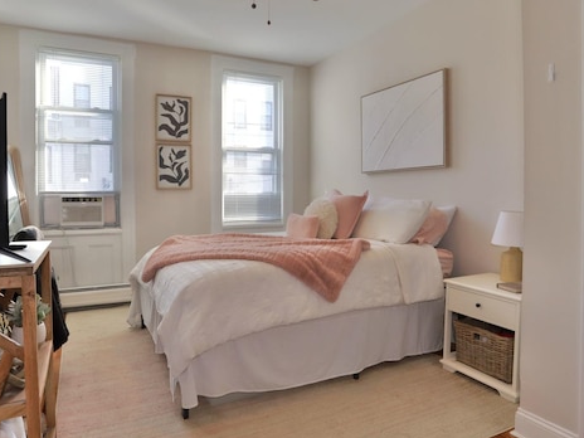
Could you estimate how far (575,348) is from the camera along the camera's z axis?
173cm

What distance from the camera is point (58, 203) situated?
3.72 m

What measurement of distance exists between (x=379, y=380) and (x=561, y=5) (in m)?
2.17

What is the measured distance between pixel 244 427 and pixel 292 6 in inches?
128

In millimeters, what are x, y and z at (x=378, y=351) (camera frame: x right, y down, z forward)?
(558, 874, 2593)

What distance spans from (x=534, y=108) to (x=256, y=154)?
338cm

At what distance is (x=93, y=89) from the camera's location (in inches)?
153

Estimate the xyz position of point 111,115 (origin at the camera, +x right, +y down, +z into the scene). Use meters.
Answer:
(-1.98, -1.13, 3.97)

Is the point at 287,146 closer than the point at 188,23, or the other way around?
the point at 188,23

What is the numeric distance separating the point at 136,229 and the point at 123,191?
0.44 meters

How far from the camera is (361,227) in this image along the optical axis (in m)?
3.29

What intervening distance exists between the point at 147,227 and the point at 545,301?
11.9 ft

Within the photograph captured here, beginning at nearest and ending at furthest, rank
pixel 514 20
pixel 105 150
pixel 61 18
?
1. pixel 514 20
2. pixel 61 18
3. pixel 105 150

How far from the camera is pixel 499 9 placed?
2.82 m

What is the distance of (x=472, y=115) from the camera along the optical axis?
9.95 feet

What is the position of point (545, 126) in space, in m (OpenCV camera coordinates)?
(1.13, -0.42, 1.79)

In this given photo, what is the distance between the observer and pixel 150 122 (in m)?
4.11

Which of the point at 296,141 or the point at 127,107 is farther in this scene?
the point at 296,141

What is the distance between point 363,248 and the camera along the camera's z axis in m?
2.60

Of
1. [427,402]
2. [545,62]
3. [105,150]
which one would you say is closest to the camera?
[545,62]

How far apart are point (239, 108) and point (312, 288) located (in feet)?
10.0

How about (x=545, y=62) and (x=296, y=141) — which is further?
(x=296, y=141)

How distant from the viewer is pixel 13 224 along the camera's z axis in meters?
3.34
